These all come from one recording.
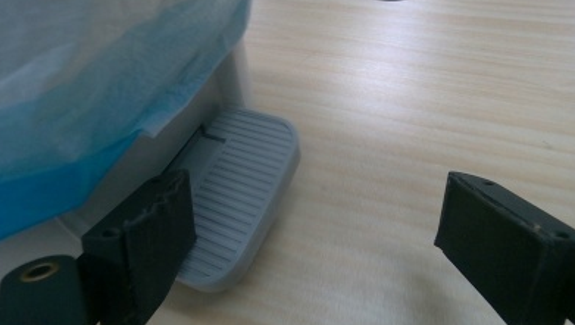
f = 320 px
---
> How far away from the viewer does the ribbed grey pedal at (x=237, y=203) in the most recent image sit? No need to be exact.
10 centimeters
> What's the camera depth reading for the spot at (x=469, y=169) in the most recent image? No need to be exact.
15 centimeters
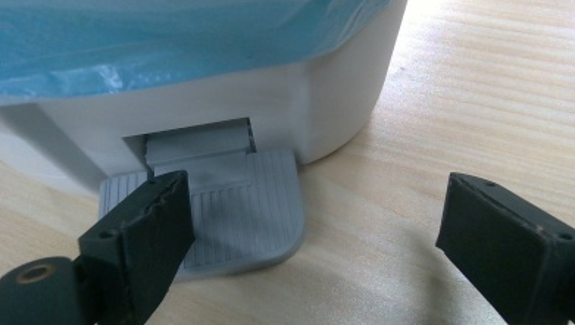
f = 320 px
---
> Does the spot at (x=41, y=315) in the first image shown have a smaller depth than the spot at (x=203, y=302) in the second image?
yes
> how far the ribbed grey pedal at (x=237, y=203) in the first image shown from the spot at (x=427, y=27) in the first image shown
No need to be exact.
19 centimeters
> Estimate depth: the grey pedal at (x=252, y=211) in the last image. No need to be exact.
12 centimeters
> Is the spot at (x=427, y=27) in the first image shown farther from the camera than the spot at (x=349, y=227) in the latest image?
yes
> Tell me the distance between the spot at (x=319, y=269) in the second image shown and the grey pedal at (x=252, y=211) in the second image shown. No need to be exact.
3 centimeters
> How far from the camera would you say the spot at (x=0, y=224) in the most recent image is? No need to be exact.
12 centimeters
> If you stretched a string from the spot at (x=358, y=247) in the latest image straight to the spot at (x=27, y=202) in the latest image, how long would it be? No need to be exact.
13 centimeters
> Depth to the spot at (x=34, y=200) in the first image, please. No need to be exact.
7 centimeters
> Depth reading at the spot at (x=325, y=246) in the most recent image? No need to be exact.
12 centimeters
